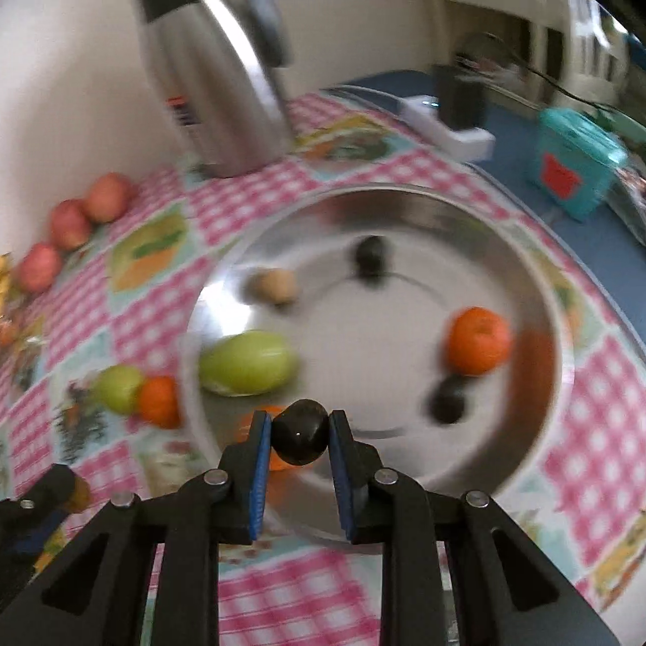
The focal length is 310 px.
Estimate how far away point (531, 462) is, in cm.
10.6
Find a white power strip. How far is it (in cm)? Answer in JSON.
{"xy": [472, 144], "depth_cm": 21.5}
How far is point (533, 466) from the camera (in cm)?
10.5
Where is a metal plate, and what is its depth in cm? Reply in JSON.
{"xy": [367, 346], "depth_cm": 19.1}
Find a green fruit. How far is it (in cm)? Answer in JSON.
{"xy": [254, 362], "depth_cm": 17.0}
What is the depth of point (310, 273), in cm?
22.3
